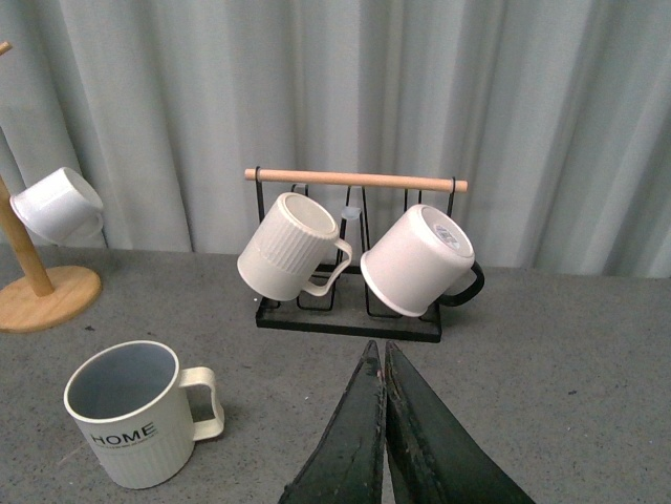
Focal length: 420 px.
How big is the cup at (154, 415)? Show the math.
True size ≈ 11.9 cm
Edge pixels: (111, 346), (185, 463)
Size in the image = √((185 − 111)² + (463 − 346)²) = 138 px
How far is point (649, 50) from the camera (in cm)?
48.8
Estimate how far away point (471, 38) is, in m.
0.497
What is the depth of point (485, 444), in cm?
38.2
